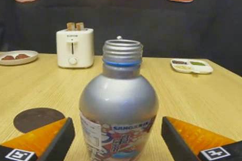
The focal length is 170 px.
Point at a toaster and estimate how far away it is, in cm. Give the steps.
Position in the image: (74, 47)
Endpoints: (56, 46), (93, 45)
Size in pixels = √((93 − 56)² + (46 − 45)²) = 37 px
Actual size ≈ 14.4 cm
Depth = focal length × actual size ÷ size in pixels = 170 × 14.4 ÷ 37 = 66.2 cm
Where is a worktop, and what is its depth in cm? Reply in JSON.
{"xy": [217, 102], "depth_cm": 34.0}
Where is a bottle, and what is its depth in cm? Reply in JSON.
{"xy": [118, 113], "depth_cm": 12.6}
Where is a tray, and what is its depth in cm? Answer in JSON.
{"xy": [192, 66], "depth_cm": 60.3}
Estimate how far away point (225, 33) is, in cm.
79.6
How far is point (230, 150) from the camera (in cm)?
6.5
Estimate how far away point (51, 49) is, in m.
0.954
